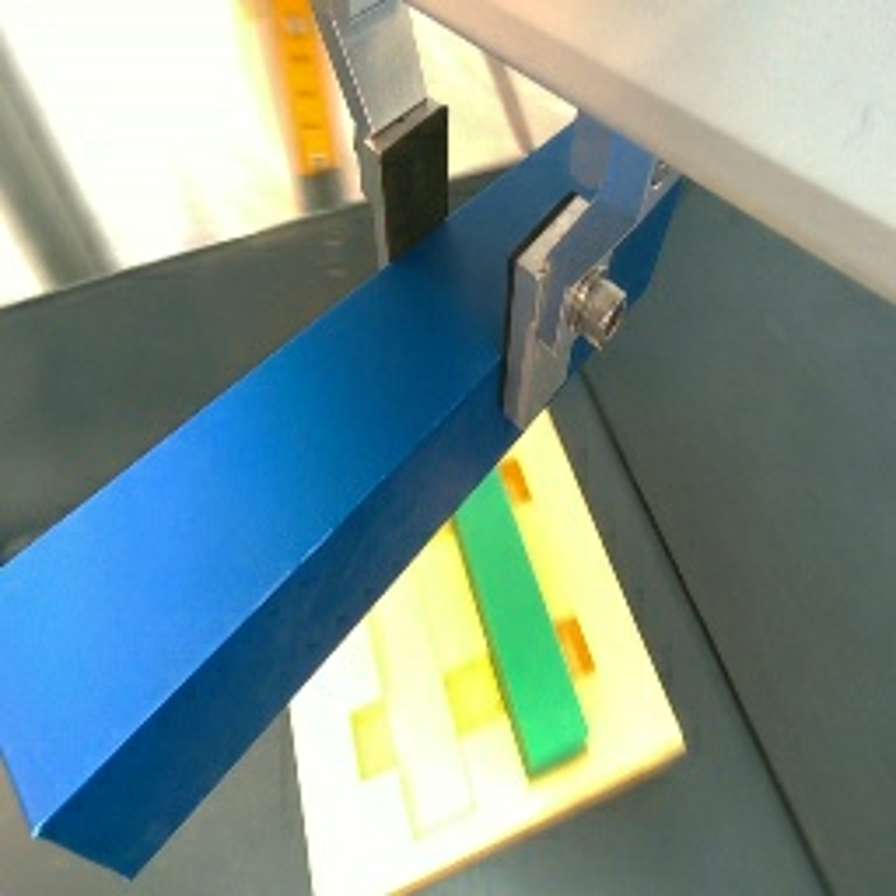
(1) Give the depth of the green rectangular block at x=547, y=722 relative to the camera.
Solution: 314 mm
